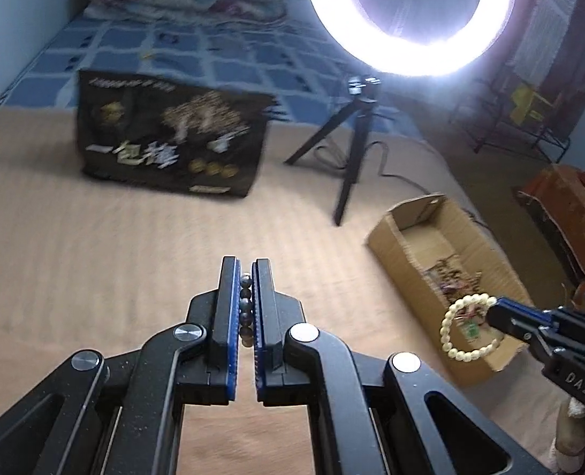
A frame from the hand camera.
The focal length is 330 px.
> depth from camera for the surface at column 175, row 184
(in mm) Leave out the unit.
397
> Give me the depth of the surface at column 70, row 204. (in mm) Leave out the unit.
332
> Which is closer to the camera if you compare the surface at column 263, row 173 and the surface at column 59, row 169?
surface at column 59, row 169
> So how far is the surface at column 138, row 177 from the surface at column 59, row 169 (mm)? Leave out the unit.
119
